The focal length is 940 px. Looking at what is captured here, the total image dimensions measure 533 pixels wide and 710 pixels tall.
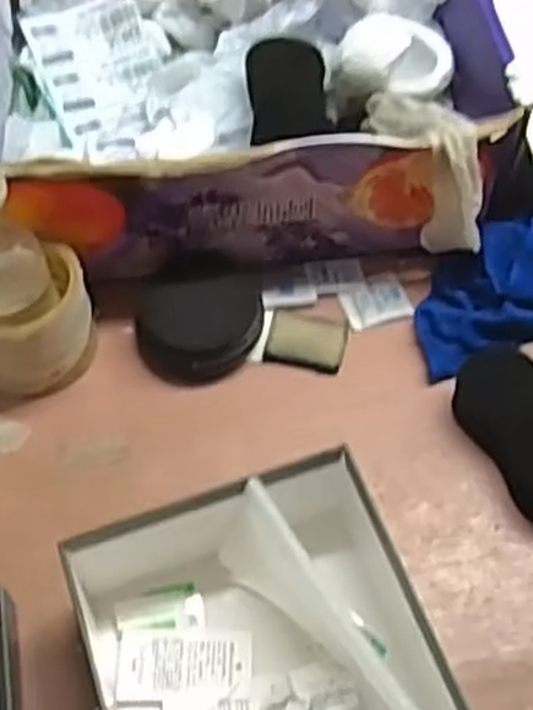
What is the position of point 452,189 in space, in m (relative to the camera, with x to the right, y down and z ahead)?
(0.132, -0.118, 0.658)

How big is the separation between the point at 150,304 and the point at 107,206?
0.076m

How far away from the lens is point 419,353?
2.283ft

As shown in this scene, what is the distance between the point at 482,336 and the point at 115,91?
0.379 meters

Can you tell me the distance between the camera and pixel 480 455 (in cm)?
65.2

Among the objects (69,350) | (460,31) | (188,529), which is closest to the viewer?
(188,529)

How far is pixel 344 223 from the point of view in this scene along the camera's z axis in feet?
2.325

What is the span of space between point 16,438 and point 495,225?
382 millimetres

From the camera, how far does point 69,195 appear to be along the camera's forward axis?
2.149 ft

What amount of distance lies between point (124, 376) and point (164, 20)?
34.4 centimetres

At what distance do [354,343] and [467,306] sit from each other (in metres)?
0.091

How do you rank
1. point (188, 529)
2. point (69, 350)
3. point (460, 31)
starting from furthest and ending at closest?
point (460, 31) > point (69, 350) > point (188, 529)

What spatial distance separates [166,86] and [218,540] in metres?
0.379

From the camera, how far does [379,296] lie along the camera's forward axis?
0.726 metres

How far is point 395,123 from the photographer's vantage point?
2.269ft

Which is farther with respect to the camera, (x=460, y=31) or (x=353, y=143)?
(x=460, y=31)

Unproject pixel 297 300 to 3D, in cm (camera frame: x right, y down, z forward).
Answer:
(2.4, -4.3, 72.4)

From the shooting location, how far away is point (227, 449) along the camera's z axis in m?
0.662

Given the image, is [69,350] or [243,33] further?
[243,33]

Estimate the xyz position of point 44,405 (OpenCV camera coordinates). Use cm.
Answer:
(-15.8, 3.6, 68.5)

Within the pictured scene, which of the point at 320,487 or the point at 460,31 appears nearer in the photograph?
the point at 320,487

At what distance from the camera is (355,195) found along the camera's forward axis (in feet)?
2.215

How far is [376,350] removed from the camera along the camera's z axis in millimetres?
701
